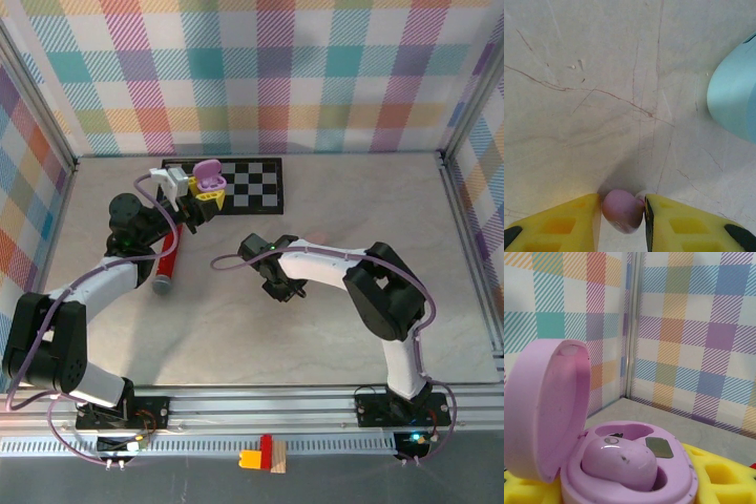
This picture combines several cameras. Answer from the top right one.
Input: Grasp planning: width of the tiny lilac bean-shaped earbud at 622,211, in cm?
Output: I'd say 1.8 cm.
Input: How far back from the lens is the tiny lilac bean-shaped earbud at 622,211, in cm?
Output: 8.4 cm from the camera.
